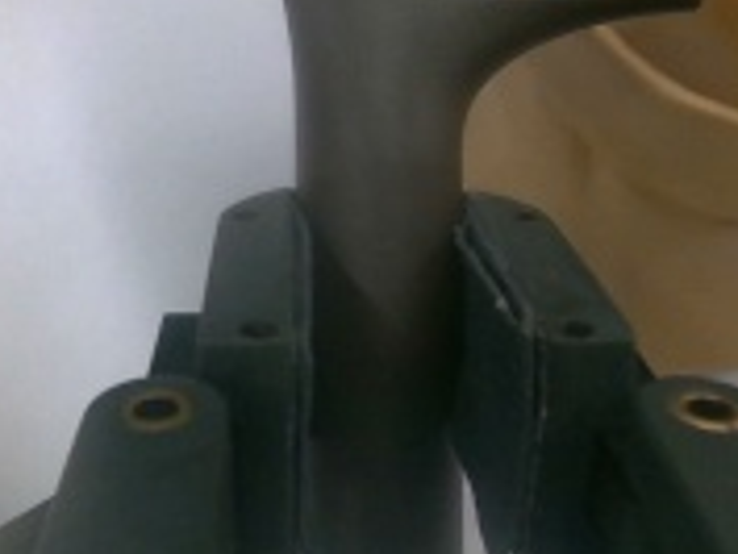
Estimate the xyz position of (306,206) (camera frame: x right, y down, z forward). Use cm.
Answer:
(-0.7, -0.7, 9.2)

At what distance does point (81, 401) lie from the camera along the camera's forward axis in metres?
0.181

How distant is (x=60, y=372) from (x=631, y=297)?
0.368 ft

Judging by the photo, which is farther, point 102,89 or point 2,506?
point 102,89

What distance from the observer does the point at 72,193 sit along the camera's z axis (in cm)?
20.4

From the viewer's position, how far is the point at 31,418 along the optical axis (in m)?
0.179

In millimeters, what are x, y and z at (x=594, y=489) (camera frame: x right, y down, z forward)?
(18, 17, 77)

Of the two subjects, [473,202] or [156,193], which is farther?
[156,193]

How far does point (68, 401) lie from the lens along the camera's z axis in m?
0.181

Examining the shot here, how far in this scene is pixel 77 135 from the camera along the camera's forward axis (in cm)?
21.2

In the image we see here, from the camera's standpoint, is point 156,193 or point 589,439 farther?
point 156,193

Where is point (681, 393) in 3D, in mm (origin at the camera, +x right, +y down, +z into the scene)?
(24, 9, 73)

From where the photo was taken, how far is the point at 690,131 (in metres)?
0.132

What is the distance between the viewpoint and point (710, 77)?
0.191 m

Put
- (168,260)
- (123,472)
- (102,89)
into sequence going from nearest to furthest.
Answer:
(123,472)
(168,260)
(102,89)

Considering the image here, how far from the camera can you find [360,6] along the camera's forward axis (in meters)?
0.082

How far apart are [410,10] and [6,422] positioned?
13.4 centimetres

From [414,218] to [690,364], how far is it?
0.105m

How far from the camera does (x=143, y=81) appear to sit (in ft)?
0.726

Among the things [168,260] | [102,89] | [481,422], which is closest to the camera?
[481,422]

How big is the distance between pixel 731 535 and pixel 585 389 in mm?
18

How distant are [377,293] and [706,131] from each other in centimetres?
6.6

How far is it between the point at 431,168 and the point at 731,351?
10.6 centimetres
